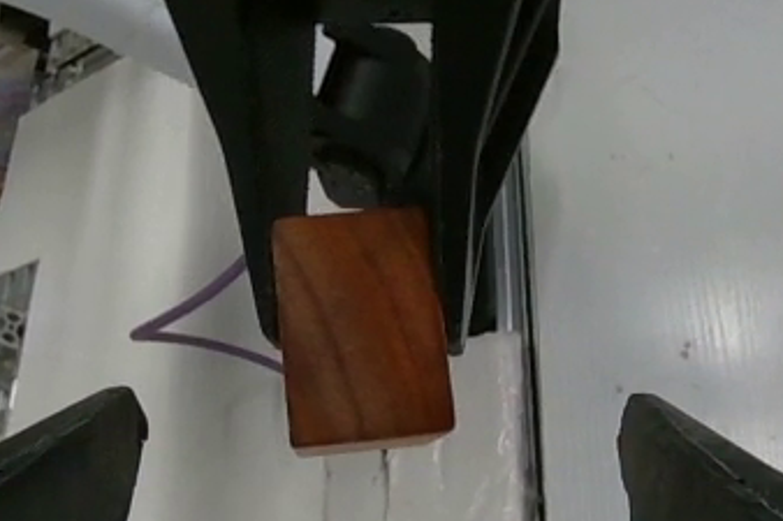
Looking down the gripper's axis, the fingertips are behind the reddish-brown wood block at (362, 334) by 1.9 centimeters.
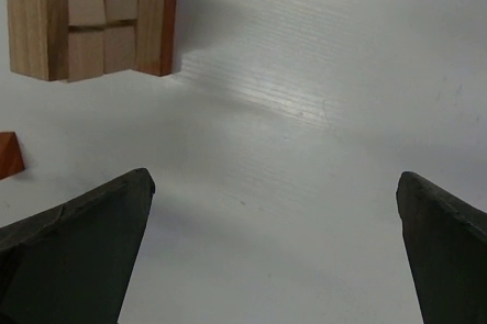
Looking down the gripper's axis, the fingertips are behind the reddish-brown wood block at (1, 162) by 16.1 centimeters.
